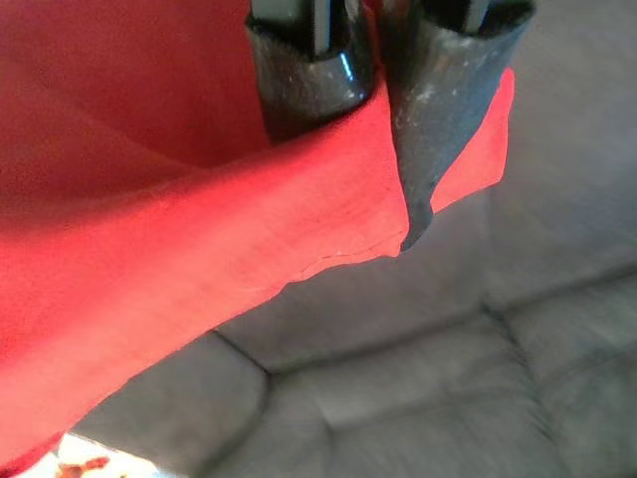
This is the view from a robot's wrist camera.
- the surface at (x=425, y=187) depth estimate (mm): 67
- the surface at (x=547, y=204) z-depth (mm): 538
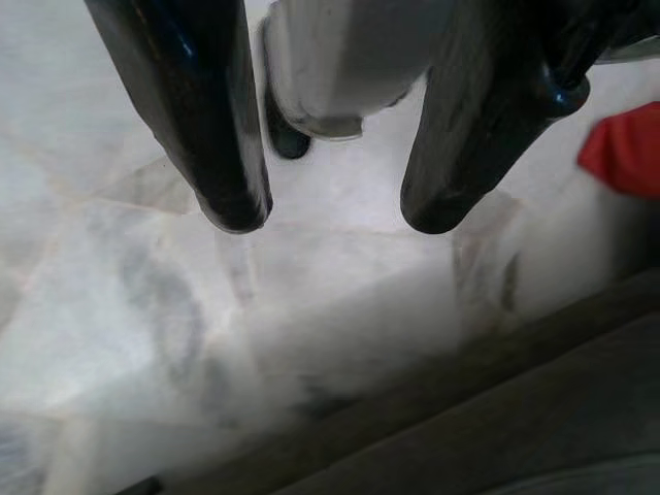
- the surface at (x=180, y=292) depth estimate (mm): 609
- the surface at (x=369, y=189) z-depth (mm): 629
